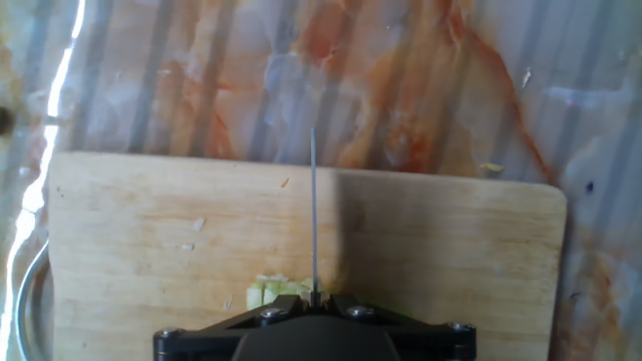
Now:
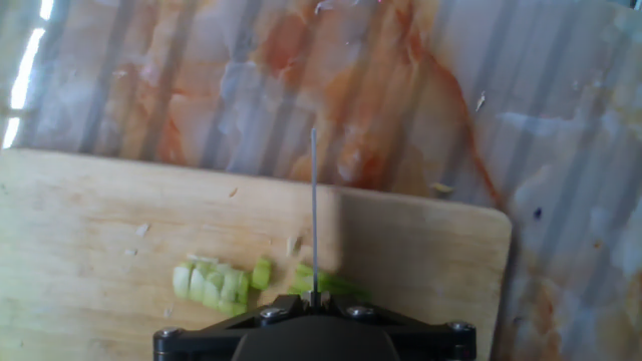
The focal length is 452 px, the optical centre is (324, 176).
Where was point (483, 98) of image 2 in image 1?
[528, 74]
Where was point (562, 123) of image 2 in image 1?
[609, 95]
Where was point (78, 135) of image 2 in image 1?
[127, 136]
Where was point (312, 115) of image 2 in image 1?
[356, 102]
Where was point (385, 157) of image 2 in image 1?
[432, 140]
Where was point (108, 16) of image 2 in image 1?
[150, 16]
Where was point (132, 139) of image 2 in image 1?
[181, 137]
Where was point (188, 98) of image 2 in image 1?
[233, 93]
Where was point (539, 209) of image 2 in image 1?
[591, 182]
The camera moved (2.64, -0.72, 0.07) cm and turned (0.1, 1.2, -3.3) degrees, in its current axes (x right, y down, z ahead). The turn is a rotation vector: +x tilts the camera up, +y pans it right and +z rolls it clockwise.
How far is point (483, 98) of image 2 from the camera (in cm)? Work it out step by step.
In image 1: (528, 74)
Lens distortion: small
Without the rotation = (528, 74) rotated by (-0.1, -1.2, 3.3) degrees = (522, 87)
Disparity in x = 522 - 483 = 39 px
Pixels from centre = 522 - 324 = 198 px
Depth = (focal length * move right - pixels from centre * move ahead) / disparity = (452 * 2.64 - 198 * 0.07) / 39 = (1193.28 - 13.86) / 39 = 1179.42 / 39 = 30.2 cm
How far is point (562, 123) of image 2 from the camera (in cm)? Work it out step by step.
In image 1: (609, 95)
Lens distortion: small
Without the rotation = (609, 95) rotated by (-0.1, -1.2, 3.3) degrees = (600, 113)
Disparity in x = 600 - 562 = 38 px
Pixels from centre = 600 - 324 = 276 px
Depth = (focal length * move right - pixels from centre * move ahead) / disparity = (452 * 2.64 - 276 * 0.07) / 38 = (1193.28 - 19.32) / 38 = 1173.96 / 38 = 30.9 cm
